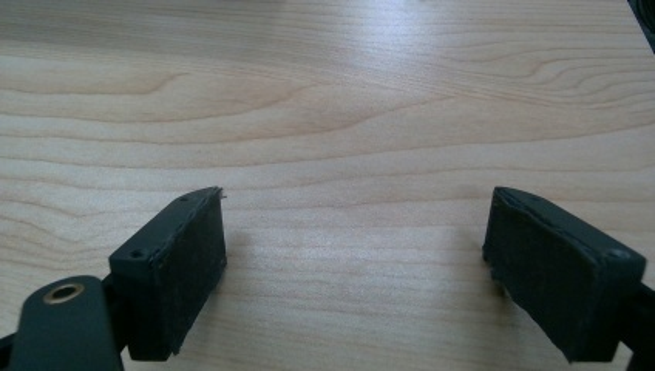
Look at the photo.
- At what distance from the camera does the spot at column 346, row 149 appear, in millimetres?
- 146 millimetres from the camera.
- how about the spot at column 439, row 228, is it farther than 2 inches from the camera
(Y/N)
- Y
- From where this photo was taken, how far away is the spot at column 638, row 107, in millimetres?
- I'd say 153 millimetres.
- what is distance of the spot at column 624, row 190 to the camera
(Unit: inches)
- Looks like 5.2 inches.
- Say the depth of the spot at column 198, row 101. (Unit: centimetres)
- Roughly 16.1 centimetres from the viewpoint.
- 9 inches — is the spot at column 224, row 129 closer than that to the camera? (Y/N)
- Y
